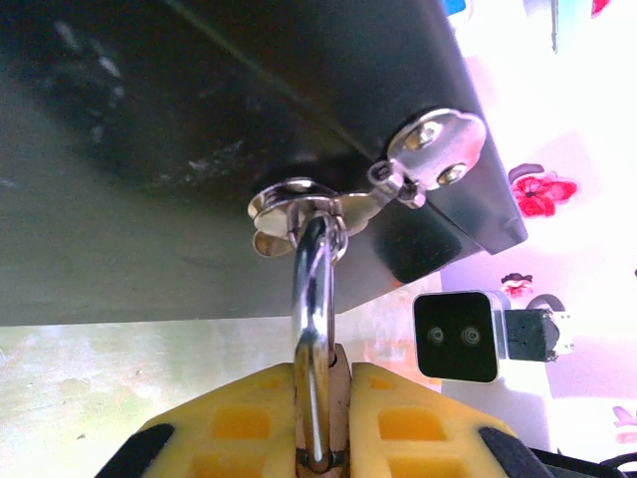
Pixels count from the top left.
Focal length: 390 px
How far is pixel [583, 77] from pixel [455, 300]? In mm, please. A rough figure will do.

573 millimeters

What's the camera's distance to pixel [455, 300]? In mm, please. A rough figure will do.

188 millimeters

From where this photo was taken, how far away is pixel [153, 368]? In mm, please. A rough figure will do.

151 millimeters

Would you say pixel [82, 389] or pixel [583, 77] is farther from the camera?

Pixel [583, 77]

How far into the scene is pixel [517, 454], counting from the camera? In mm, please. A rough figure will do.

56 millimeters

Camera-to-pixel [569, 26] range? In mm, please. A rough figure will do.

246 millimeters

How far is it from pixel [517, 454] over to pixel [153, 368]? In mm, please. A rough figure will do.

134 millimeters

